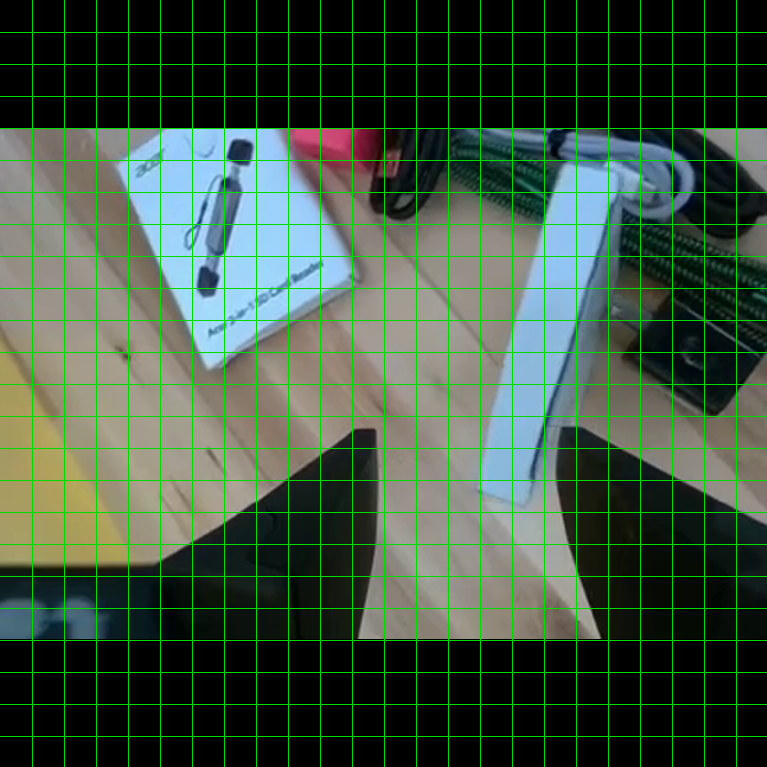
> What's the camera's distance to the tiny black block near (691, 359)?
roughly 21.5 centimeters
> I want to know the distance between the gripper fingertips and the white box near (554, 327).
roughly 5.3 centimeters
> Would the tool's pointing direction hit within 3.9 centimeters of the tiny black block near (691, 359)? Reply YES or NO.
NO
